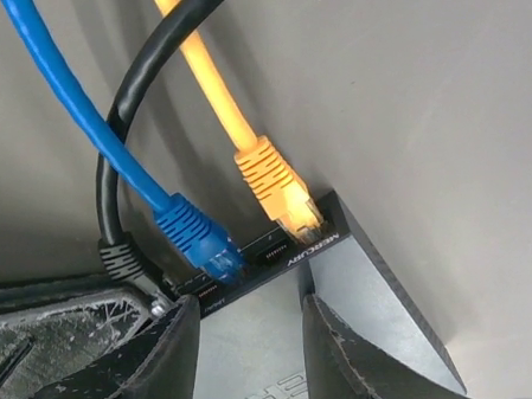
Which side of the fingers is the yellow plug located at (281,192) on, and how far over?
Right 0.4 inches
Ignoring left-right and up-down, how far ahead of the fingers along the gripper's pointing direction is the yellow plug located at (281,192)?
0.7 inches
